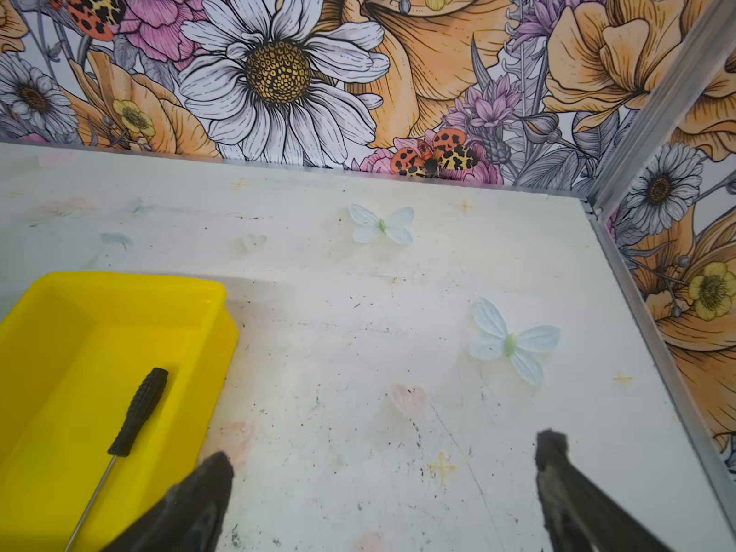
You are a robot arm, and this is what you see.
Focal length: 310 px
Which is closer: the spot at pixel column 279, row 404, the spot at pixel column 570, row 84?
Answer:
The spot at pixel column 279, row 404
Which is closer: the spot at pixel column 684, row 27, the spot at pixel column 701, row 484?
Answer:
The spot at pixel column 701, row 484
Which is closer: the spot at pixel column 432, row 192, the spot at pixel column 694, row 464?
Answer:
The spot at pixel column 694, row 464
Depth to the spot at pixel column 145, row 74, please. Roughly is fine.
Answer:
0.52m
